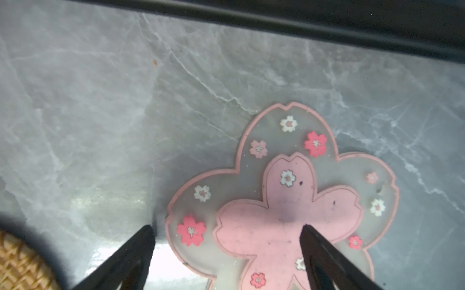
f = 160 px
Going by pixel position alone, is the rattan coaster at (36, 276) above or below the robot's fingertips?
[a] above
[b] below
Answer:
[b] below
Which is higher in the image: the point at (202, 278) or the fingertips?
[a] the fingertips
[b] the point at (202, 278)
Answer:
[a] the fingertips
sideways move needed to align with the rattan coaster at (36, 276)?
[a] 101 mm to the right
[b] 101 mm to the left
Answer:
[b] 101 mm to the left
